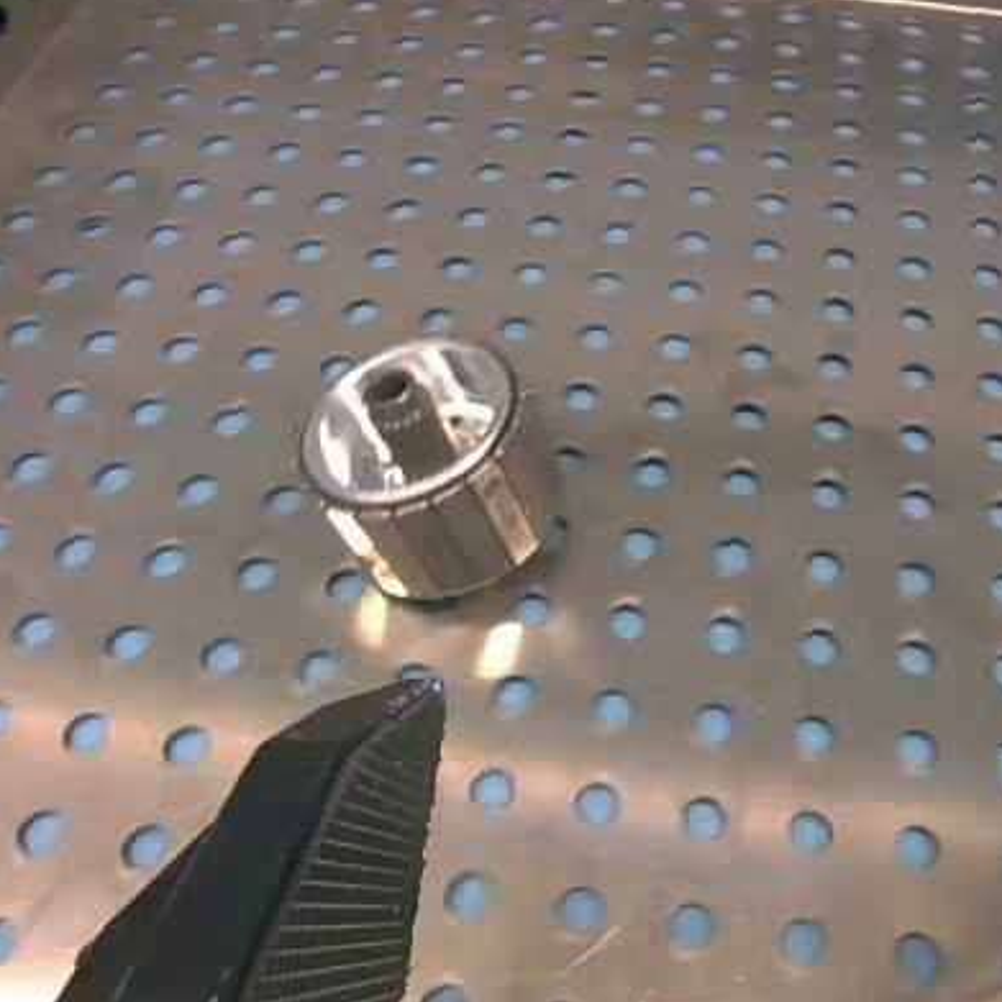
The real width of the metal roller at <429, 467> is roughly 4 centimeters.
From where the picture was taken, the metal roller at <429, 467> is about 15 centimeters away.
